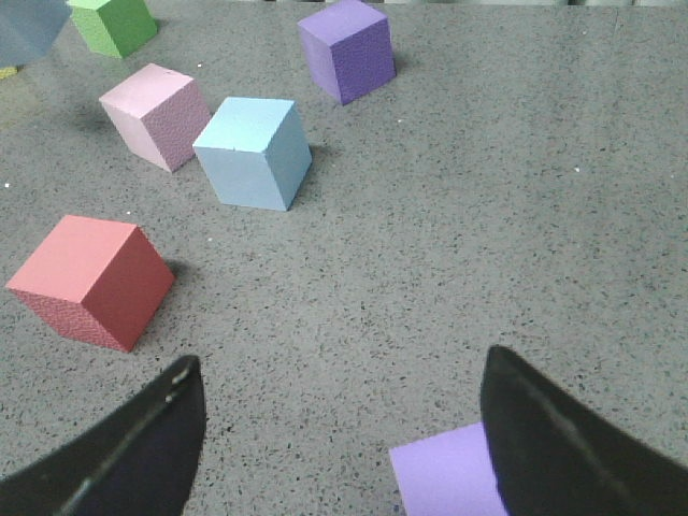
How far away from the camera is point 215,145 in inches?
14.93

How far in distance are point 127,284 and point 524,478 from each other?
0.300 metres

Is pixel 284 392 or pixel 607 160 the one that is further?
pixel 607 160

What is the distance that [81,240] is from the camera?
34.2cm

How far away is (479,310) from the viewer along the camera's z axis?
1.070 ft

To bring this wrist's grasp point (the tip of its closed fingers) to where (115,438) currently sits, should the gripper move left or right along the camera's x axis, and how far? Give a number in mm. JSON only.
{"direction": "left", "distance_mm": 37}

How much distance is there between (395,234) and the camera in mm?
377

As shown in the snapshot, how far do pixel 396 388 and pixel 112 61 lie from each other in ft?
1.731

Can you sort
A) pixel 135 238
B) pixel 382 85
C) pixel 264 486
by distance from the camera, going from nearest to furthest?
pixel 264 486 → pixel 135 238 → pixel 382 85

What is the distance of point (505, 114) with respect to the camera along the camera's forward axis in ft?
1.441

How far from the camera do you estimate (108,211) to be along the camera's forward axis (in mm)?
450

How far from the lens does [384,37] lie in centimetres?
46.7

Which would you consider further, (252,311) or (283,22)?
(283,22)

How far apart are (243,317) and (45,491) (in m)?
0.290

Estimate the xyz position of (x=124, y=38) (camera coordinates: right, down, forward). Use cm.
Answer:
(-25.0, -24.0, 61.7)

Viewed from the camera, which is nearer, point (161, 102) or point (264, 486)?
point (264, 486)

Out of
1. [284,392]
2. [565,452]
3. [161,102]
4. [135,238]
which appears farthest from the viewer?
[161,102]

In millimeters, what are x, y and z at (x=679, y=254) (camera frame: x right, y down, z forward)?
(207, 5, 326)

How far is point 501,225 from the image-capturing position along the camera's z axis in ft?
1.199

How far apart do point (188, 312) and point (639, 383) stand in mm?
276

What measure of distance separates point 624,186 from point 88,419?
38.2 cm

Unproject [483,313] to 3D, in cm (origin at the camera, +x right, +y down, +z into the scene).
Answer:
(8.7, 4.1, 32.4)

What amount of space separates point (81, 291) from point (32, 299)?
0.042 metres

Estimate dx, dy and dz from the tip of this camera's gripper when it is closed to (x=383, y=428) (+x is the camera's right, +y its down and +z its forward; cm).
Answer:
(2.0, 6.8, 17.4)

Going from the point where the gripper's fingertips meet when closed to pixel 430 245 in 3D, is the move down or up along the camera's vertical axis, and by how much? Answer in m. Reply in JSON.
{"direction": "up", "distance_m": 0.032}

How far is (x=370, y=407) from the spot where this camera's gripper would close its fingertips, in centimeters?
19.3

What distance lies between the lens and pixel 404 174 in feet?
1.359
